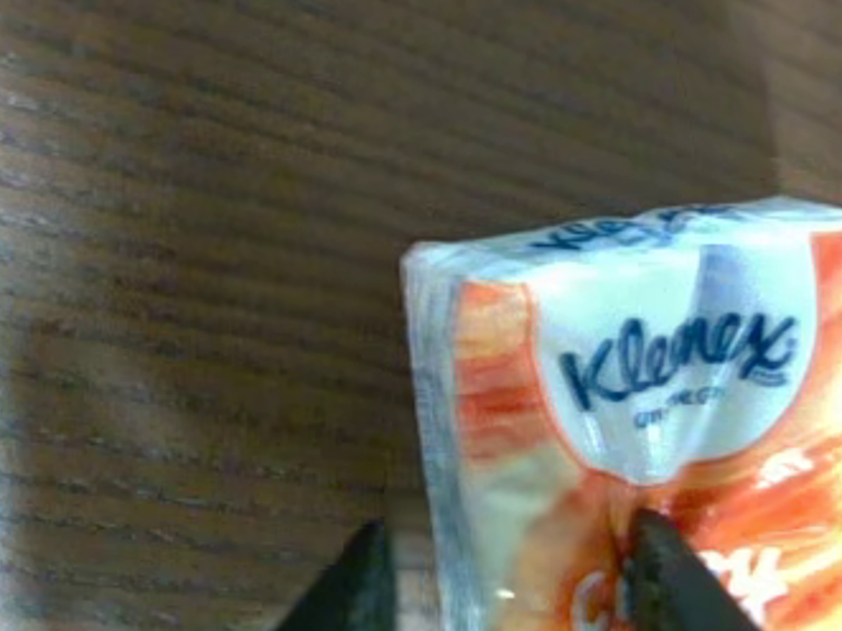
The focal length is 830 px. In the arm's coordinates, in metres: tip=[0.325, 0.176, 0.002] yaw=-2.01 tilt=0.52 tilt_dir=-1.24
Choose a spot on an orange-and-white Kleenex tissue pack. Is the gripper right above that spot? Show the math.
Orange-and-white Kleenex tissue pack: at (672, 436)
Where the gripper would land: (497, 594)
Error right in the image ≈ 0.017 m
Error up in the image ≈ 0.019 m
Image right, in the arm's axes = (cos(yaw), sin(yaw)) = (cos(-2.01), sin(-2.01)) = (-0.425, -0.905)
Image up, in the arm's axes = (-sin(yaw), cos(yaw)) = (0.905, -0.425)
Move = error right * image right + error up * image up = 0.017 * (-0.425, -0.905) + 0.019 * (0.905, -0.425) = (0.010, -0.023) m
Target = tip + move = (0.325, 0.176) + (0.010, -0.023) = (0.335, 0.153) m
Length of the move = sqrt(0.010^2 + (-0.023)^2) = 0.025 m
Lined up (within 0.02 m)? 0.025 >= 0.02, so no
